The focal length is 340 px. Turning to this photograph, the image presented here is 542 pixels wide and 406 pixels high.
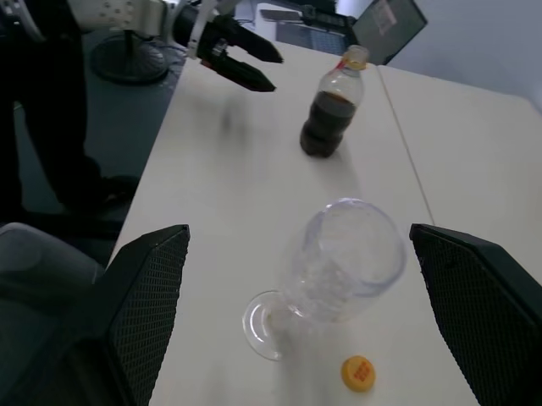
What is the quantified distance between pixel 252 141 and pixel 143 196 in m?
0.17

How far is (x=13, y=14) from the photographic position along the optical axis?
1.181 ft

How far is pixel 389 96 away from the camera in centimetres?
65.4

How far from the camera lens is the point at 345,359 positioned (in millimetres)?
316

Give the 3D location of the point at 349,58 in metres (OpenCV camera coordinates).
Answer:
(0.100, -0.176, 0.406)

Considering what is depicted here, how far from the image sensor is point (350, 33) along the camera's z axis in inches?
42.57

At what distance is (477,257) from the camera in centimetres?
7.2

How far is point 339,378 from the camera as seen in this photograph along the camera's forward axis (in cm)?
30.3

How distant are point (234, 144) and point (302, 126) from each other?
12.4cm

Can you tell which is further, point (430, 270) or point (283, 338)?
point (283, 338)

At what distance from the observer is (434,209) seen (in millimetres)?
476

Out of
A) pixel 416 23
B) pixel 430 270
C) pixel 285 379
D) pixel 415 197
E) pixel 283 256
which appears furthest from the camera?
pixel 416 23

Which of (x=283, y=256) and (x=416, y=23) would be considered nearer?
(x=283, y=256)

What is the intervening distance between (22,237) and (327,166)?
414mm

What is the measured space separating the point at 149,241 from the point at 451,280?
0.07 metres

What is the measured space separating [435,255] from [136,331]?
0.08 meters

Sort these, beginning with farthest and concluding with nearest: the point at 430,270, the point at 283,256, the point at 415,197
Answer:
the point at 415,197 > the point at 283,256 > the point at 430,270

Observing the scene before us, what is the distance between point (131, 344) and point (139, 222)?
0.32m

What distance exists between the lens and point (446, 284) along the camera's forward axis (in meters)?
0.08

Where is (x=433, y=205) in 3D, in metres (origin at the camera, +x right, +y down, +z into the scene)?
(0.240, 0.005, 0.481)

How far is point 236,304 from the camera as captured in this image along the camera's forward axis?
326mm

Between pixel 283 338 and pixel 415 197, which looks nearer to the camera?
pixel 283 338

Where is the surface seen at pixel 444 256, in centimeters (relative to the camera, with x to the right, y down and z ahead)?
(4.5, 1.4, 8.5)
